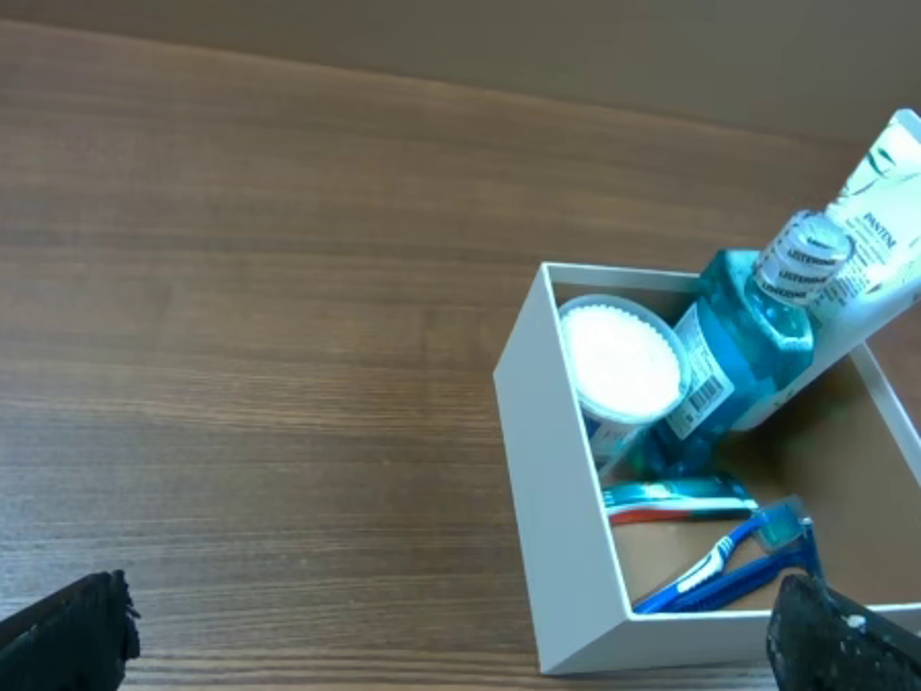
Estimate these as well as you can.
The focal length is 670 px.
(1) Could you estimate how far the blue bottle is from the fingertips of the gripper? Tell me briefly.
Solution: Estimated at 27.5 cm.
